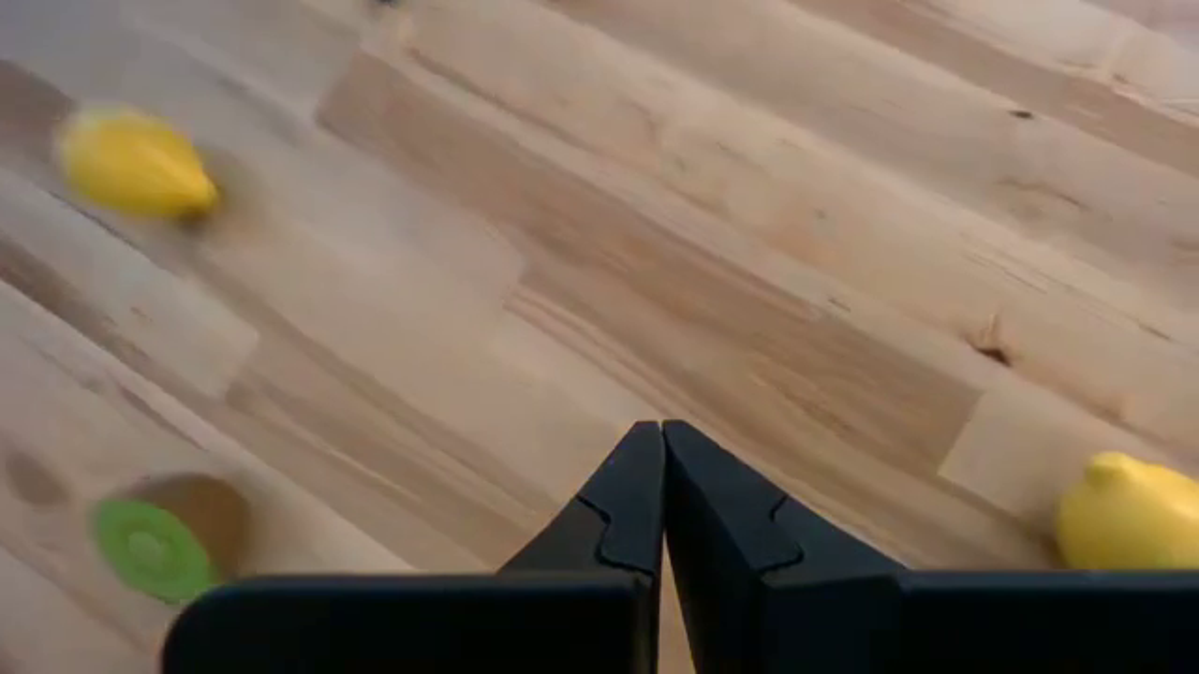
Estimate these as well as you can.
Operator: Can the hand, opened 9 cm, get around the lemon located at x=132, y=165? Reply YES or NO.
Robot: YES.
